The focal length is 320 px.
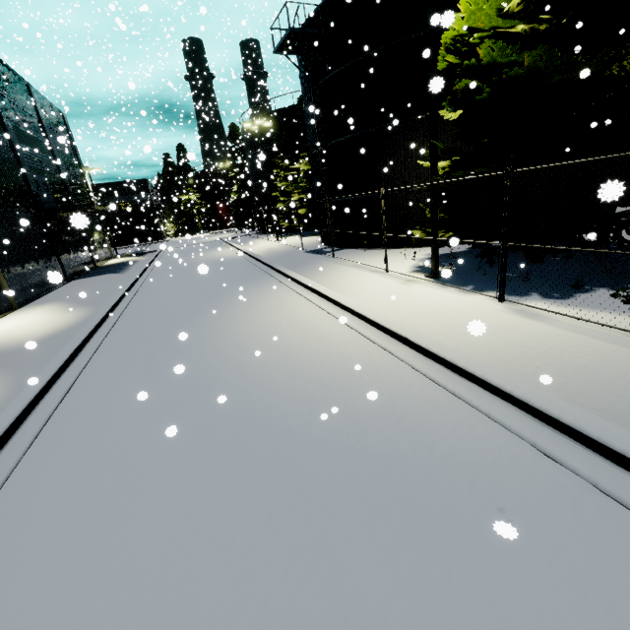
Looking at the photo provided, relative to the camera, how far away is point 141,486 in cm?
411

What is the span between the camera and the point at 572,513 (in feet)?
9.99

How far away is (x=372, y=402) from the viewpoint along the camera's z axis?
5.09 metres

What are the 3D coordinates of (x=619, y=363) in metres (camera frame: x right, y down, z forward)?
(4.77, 0.76, 4.93)

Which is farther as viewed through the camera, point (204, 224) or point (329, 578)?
point (204, 224)

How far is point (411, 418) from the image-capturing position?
459 cm

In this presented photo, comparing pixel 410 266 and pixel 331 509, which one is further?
pixel 410 266

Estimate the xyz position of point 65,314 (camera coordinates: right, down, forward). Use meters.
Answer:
(-11.83, -0.02, 14.94)

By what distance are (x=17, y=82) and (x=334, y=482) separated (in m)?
36.2

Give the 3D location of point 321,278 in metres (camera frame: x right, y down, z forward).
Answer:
(0.29, -1.67, 14.28)

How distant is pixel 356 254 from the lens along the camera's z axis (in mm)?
17391

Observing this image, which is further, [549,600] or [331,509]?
[331,509]

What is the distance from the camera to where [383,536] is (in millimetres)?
3072

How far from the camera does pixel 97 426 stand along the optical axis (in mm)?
5516

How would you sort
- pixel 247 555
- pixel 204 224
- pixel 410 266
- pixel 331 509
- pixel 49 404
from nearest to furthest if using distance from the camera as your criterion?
pixel 247 555
pixel 331 509
pixel 49 404
pixel 410 266
pixel 204 224

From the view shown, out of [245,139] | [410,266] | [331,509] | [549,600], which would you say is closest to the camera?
[549,600]

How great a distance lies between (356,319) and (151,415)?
5.16 m

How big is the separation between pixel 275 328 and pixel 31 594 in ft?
21.2

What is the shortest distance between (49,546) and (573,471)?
227 inches

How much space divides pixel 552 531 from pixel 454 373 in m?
2.68

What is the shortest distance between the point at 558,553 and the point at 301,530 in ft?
7.60

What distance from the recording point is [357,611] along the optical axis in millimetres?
2557

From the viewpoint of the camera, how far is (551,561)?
2.69 metres
